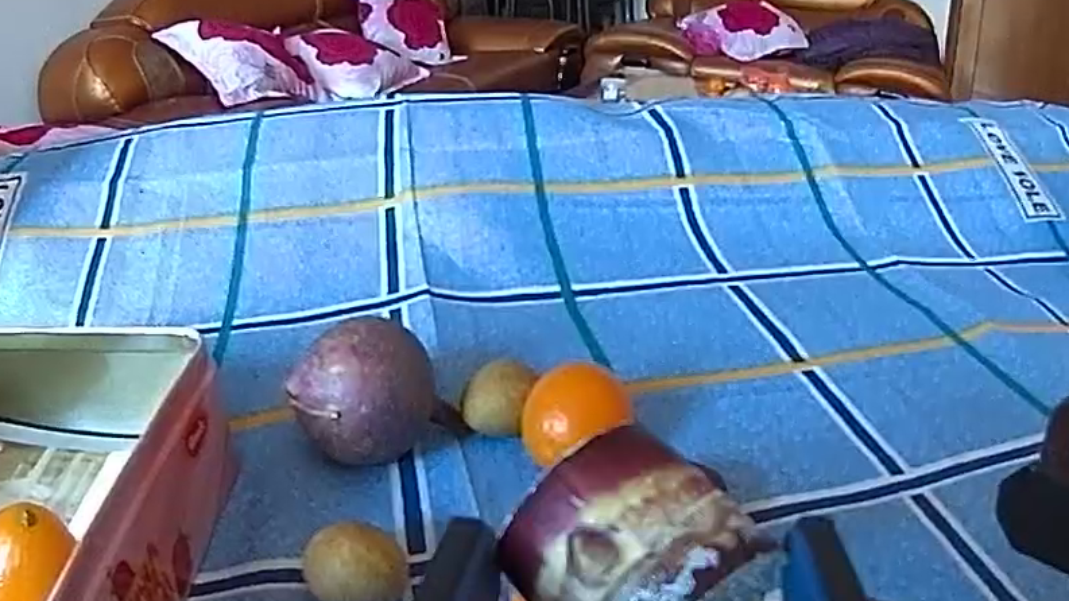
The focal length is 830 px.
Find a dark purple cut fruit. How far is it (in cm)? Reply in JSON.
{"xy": [636, 576], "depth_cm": 10.5}
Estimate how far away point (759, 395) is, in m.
0.307
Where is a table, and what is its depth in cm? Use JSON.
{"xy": [798, 245], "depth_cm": 42.7}
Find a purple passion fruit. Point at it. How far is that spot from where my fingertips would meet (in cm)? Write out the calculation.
Where the fingertips would meet: pixel (637, 544), depth ≈ 13.1 cm
Purple passion fruit: pixel (360, 390), depth ≈ 23.6 cm
Ahead = object depth − fingertip depth = 23.6 − 13.1 = 10.5 cm
Right of the fingertips ≈ -8.3 cm
Down from the fingertips ≈ -1.7 cm
Straight-line distance = √(ahead² + right² + down²) = √(10.5² + (-8.3)² + (-1.7)²) = 13.5 cm
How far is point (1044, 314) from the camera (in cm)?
37.8
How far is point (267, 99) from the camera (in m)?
2.008
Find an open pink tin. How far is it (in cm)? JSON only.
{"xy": [178, 555], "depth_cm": 19.4}
